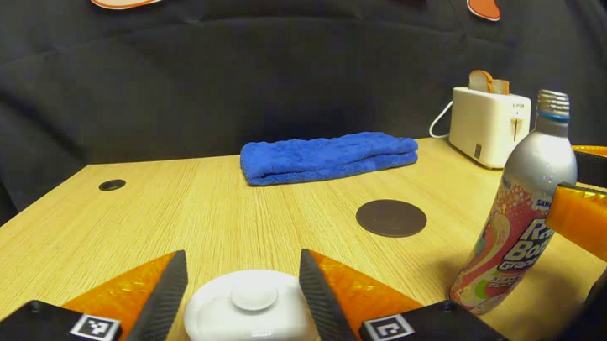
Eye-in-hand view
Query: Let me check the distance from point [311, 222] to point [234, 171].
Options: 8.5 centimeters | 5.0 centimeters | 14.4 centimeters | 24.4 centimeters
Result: 24.4 centimeters
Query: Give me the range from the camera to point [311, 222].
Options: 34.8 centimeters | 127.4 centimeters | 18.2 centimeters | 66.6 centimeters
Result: 34.8 centimeters
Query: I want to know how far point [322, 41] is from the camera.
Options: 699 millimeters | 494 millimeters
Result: 494 millimeters
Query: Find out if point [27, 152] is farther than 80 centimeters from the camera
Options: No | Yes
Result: No
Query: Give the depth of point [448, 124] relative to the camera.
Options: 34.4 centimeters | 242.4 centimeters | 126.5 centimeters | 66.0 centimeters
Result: 66.0 centimeters
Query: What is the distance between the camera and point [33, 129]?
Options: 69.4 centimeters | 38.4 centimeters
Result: 38.4 centimeters
